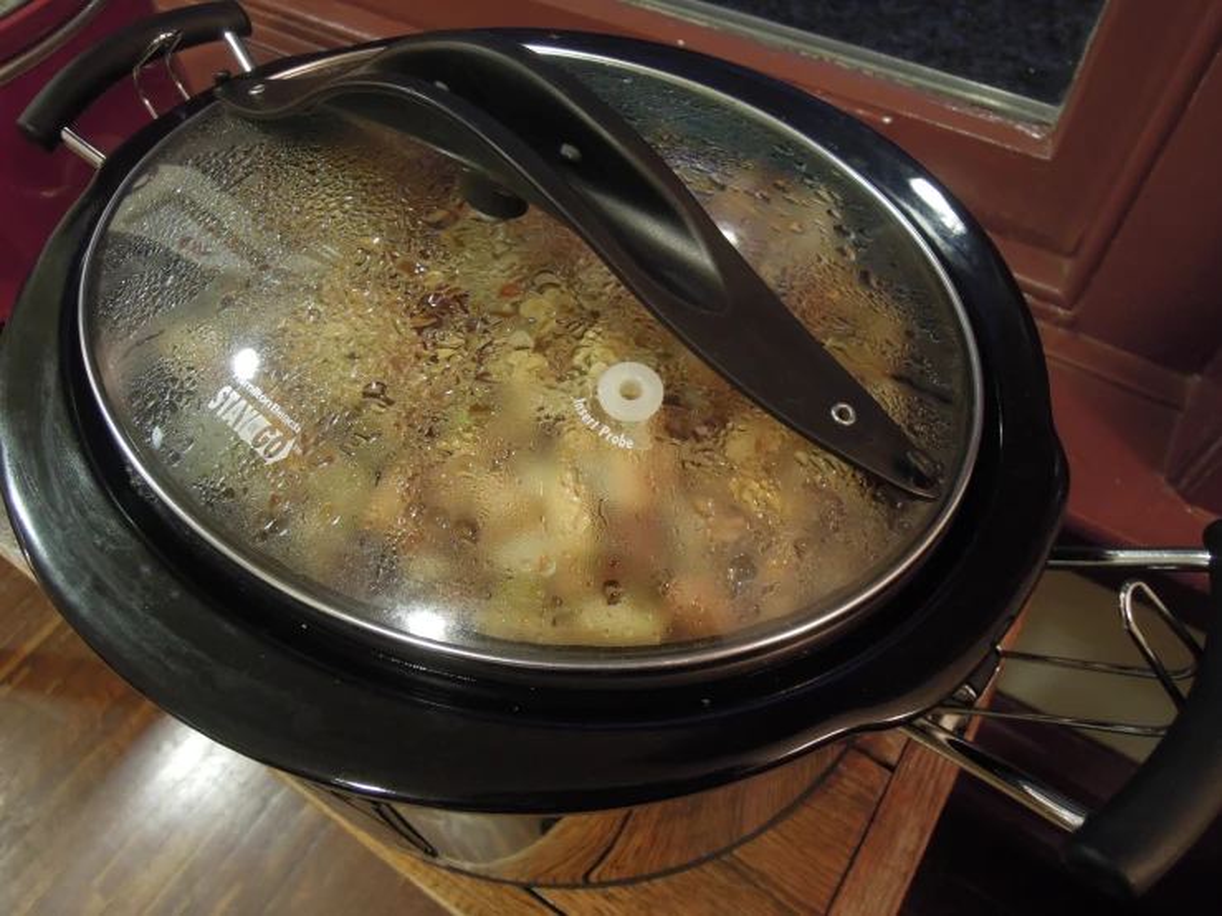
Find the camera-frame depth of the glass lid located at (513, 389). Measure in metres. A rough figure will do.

0.41 m.

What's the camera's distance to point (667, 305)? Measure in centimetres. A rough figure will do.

38 cm.

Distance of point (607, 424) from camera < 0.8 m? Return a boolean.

True

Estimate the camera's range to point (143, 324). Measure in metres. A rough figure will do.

0.43 m.

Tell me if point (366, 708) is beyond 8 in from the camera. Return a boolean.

True

